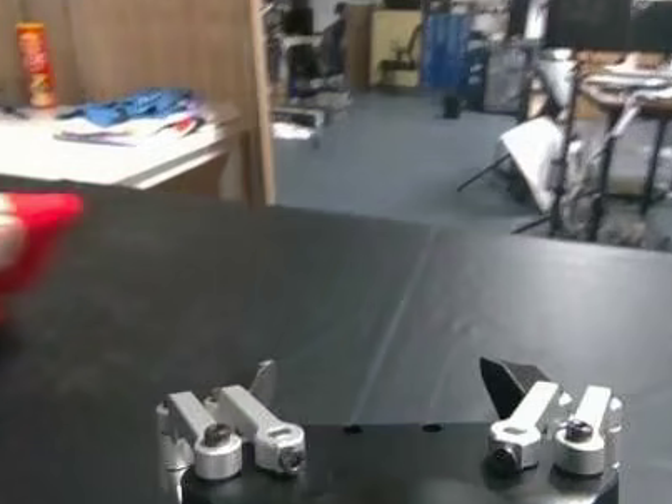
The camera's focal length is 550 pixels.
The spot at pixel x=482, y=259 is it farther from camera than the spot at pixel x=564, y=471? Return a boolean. true
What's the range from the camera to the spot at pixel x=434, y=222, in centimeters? approximately 296.0 cm
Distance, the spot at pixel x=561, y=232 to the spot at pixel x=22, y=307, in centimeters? approximately 229.5 cm
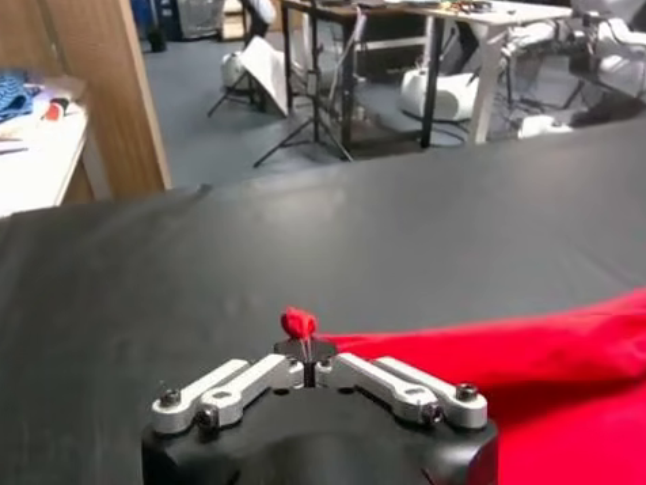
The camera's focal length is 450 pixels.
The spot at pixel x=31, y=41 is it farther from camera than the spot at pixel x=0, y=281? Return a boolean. true
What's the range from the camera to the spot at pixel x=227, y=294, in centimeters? approximately 39.0 cm
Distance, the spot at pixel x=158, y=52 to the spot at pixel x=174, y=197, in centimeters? approximately 521.8 cm
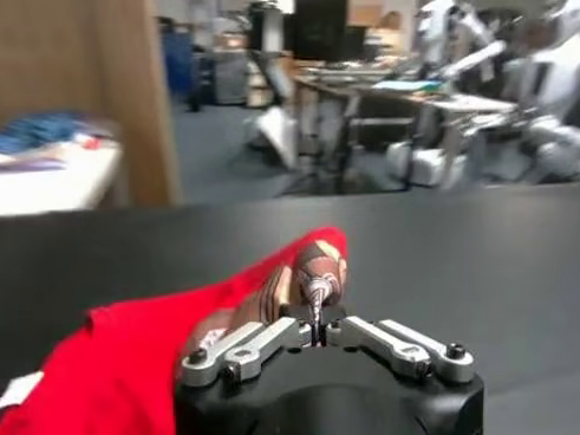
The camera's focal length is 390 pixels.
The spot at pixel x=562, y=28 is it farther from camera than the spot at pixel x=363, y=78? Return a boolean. false
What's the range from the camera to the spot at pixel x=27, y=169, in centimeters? approximately 78.6 cm
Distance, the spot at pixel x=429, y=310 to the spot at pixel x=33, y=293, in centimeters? approximately 42.5 cm
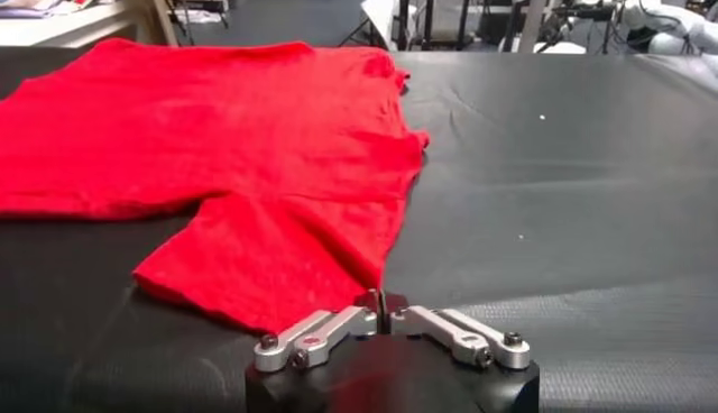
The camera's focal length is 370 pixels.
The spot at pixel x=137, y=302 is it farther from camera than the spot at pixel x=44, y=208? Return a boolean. false
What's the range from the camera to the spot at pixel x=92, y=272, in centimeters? approximately 25.5 cm
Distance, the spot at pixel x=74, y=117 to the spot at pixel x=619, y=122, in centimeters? approximately 63.8 cm
